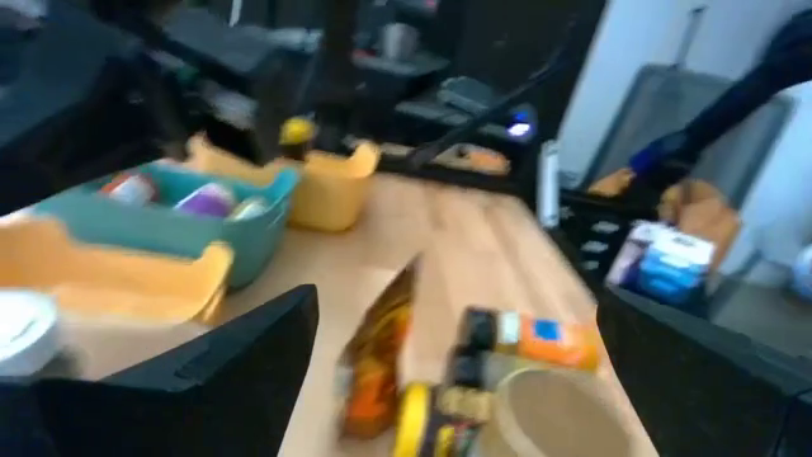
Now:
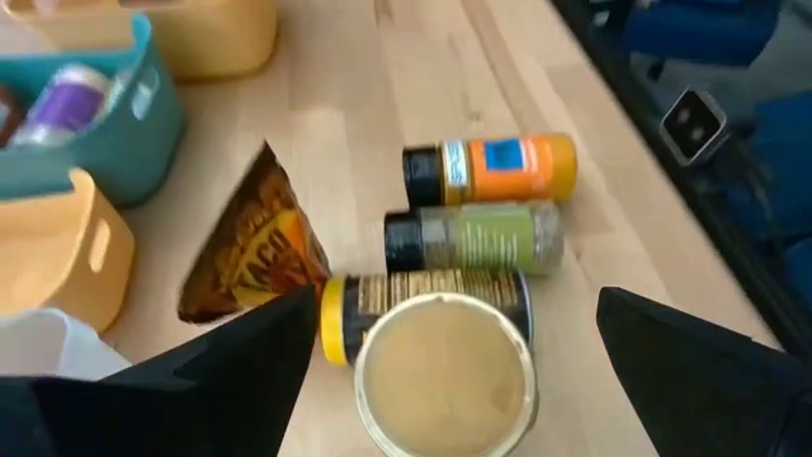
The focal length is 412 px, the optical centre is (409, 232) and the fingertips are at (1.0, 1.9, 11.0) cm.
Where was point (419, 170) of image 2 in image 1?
[480, 324]
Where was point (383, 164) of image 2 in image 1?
[436, 322]
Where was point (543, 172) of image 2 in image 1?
[578, 349]
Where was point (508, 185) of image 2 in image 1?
[548, 352]
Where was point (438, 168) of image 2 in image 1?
[492, 328]
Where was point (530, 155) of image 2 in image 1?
[567, 334]
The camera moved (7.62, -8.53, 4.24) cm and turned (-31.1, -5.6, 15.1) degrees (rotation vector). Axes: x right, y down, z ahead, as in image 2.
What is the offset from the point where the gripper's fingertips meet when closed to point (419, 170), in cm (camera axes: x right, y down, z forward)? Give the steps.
Same point in image 1: (480, 324)
Lens distortion: small
Without the rotation = (480, 324) rotated by (31.1, 5.6, -15.1) degrees = (519, 66)
Disparity in y = 66 - 170 = -104 px
Pixels from centre = 66 - 232 = -166 px
Depth = (focal length * move down - pixels from centre * move ahead) / disparity = (412 * (-8.53) - (-166) * 4.24) / (-104) = (-3514.36 - (-703.84)) / (-104) = -2810.52 / (-104) = 27.0 cm
Right of the camera = (x - centre x) * depth / focal length = (419 - 409) * 27.0 / 412 = 0.7 cm
Down from the camera = (y - centre y) * depth / focal length = (170 - 232) * 27.0 / 412 = -4.1 cm
Offset = (right, down, depth) - fingertips = (0.7, -4.1, 27.0) - (1.0, 1.9, 11.0) = (-0.3, -6.0, 16.0) cm
Would the fingertips close on that exact spot? no
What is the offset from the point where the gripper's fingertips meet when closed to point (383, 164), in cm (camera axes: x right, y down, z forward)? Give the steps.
Same point in image 1: (436, 322)
Lens distortion: small
Without the rotation = (436, 322) rotated by (31.1, 5.6, -15.1) degrees = (472, 77)
Disparity in x = 472 - 383 = 89 px
Pixels from centre = 472 - 409 = 63 px
Depth = (focal length * move right - pixels from centre * move ahead) / disparity = (412 * 7.62 - 63 * 4.24) / 89 = (3139.44 - 267.12) / 89 = 2872.32 / 89 = 32.3 cm
Right of the camera = (x - centre x) * depth / focal length = (383 - 409) * 32.3 / 412 = -2.0 cm
Down from the camera = (y - centre y) * depth / focal length = (164 - 232) * 32.3 / 412 = -5.3 cm
Offset = (right, down, depth) - fingertips = (-2.0, -5.3, 32.3) - (1.0, 1.9, 11.0) = (-3.0, -7.2, 21.3) cm
Would the fingertips close on that exact spot? no
